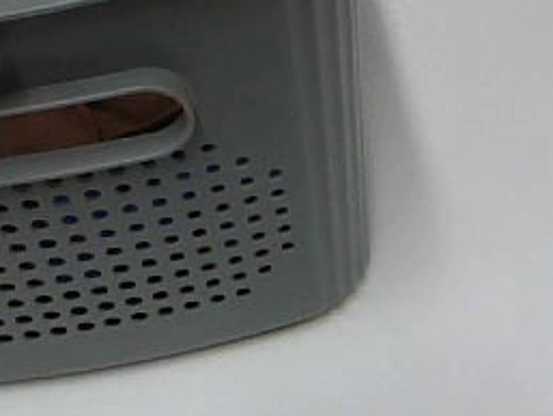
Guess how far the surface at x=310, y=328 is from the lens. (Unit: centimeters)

45 centimetres or so.

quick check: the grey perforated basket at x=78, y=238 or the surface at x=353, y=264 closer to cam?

The nearer one is the grey perforated basket at x=78, y=238.

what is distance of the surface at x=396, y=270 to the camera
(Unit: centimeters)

Looks like 46 centimetres.

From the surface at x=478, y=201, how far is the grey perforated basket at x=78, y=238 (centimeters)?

They're about 20 centimetres apart.

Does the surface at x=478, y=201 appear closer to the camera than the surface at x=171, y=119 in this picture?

no

